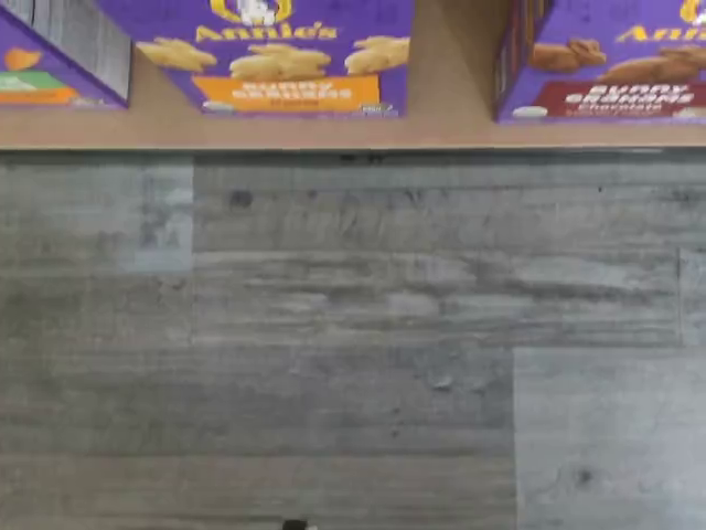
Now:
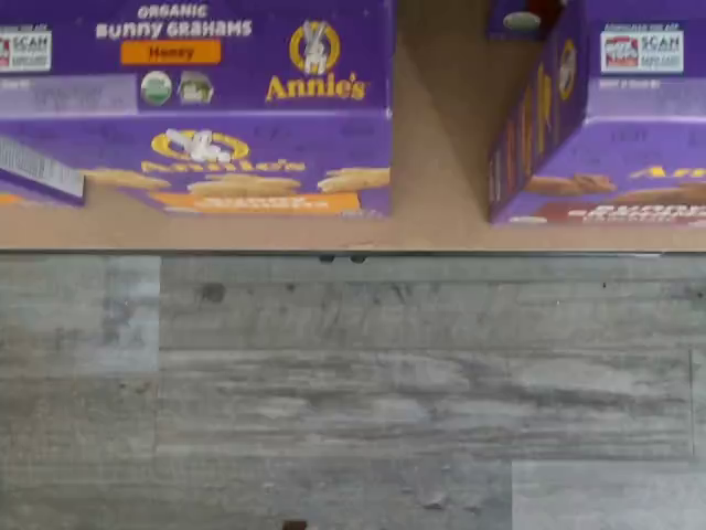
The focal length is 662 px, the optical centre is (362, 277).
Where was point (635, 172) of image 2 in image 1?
[621, 34]
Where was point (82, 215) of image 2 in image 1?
[125, 120]
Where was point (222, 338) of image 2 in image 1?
[250, 240]
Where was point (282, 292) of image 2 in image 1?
[304, 198]
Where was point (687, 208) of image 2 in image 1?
[670, 88]
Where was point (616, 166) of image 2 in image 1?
[604, 26]
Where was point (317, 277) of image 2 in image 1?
[336, 185]
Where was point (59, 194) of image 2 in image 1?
[108, 92]
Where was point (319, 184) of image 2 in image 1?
[346, 62]
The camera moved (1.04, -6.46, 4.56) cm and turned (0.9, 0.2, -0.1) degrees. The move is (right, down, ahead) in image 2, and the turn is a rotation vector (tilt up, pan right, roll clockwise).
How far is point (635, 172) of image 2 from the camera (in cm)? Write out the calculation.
Same point in image 1: (621, 34)
Lens distortion: small
Corrected for the turn = (621, 34) rotated by (-0.9, -0.2, 0.1) degrees = (617, 46)
Shift in y = 46 - 172 = -126 px
Pixels from centre = 46 - 277 = -231 px
Depth = (focal length · move down - pixels from centre · move ahead) / shift = (662 · (-6.46) - (-231) · 4.56) / (-126) = (-4276.52 - (-1053.36)) / (-126) = -3223.16 / (-126) = 25.6 cm
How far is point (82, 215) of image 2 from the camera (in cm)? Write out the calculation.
Same point in image 1: (125, 120)
Lens distortion: small
Corrected for the turn = (125, 120) rotated by (-0.9, -0.2, 0.1) degrees = (124, 130)
Shift in y = 130 - 215 = -85 px
Pixels from centre = 130 - 277 = -147 px
Depth = (focal length · move down - pixels from centre · move ahead) / shift = (662 · (-6.46) - (-147) · 4.56) / (-85) = (-4276.52 - (-670.32)) / (-85) = -3606.2 / (-85) = 42.4 cm
